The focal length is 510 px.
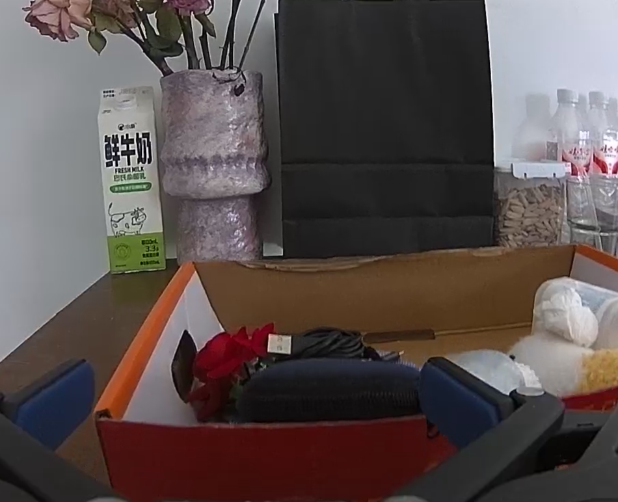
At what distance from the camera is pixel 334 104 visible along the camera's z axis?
22.30 inches

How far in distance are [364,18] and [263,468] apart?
0.527 m

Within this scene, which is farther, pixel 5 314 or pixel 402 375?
pixel 5 314

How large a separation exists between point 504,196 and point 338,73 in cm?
24.7

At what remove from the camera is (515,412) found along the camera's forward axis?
90mm

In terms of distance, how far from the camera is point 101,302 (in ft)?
1.664

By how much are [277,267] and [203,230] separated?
0.240 metres

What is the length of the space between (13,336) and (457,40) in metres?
0.791

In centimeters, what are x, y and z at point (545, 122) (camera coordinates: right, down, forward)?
(34.9, -18.2, 67.2)

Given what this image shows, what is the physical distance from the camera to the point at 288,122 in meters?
0.566

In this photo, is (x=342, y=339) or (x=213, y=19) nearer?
(x=342, y=339)

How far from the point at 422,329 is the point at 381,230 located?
8.08 inches

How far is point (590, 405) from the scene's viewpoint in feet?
0.557

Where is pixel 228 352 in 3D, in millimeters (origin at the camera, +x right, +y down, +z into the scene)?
(-40, 52, 255)

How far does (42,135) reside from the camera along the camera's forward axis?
0.664 m

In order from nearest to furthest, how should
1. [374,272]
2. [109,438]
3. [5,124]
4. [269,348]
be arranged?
[109,438] → [269,348] → [374,272] → [5,124]

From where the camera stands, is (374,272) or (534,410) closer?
(534,410)

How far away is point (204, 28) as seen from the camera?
0.508 m

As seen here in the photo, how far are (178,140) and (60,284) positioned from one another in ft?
1.079

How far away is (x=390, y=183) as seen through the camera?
1.909ft

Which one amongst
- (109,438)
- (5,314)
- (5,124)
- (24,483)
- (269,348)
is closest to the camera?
(24,483)

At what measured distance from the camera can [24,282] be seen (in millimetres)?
715

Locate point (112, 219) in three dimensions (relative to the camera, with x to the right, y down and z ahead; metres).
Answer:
(-0.240, -0.038, 0.593)
